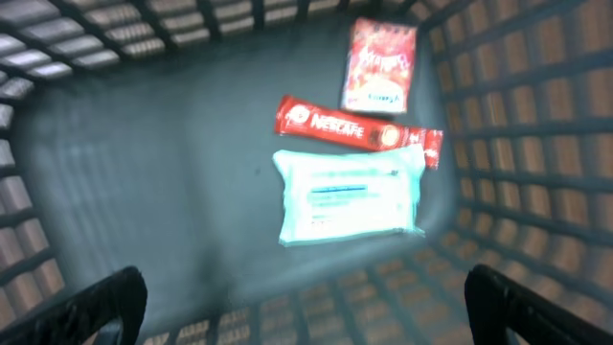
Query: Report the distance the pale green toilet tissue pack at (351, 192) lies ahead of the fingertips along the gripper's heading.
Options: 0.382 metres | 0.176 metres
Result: 0.176 metres
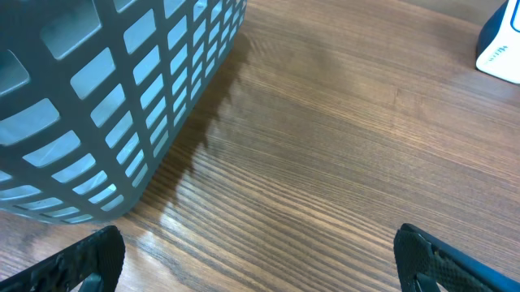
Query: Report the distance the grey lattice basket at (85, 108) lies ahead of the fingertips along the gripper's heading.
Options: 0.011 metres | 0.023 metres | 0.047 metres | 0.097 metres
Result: 0.047 metres
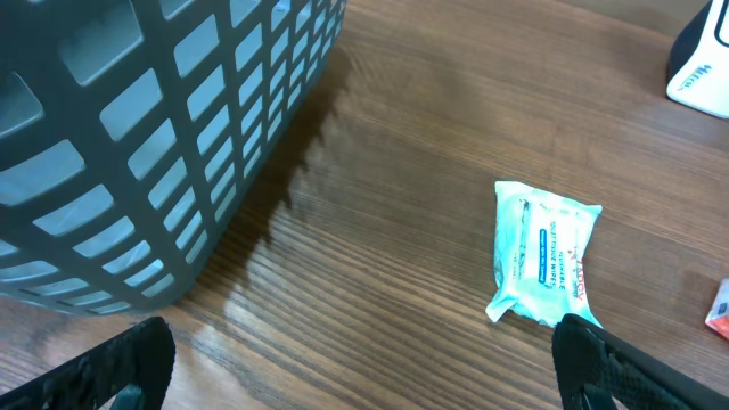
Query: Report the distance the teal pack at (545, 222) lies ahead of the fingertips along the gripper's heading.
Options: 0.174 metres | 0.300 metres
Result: 0.174 metres
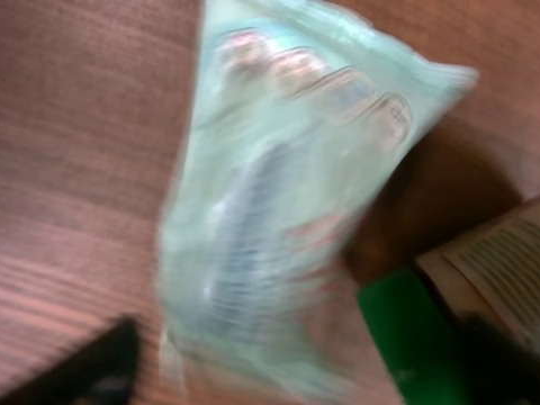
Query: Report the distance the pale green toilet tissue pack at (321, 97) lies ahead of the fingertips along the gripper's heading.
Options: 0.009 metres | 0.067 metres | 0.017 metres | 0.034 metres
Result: 0.067 metres
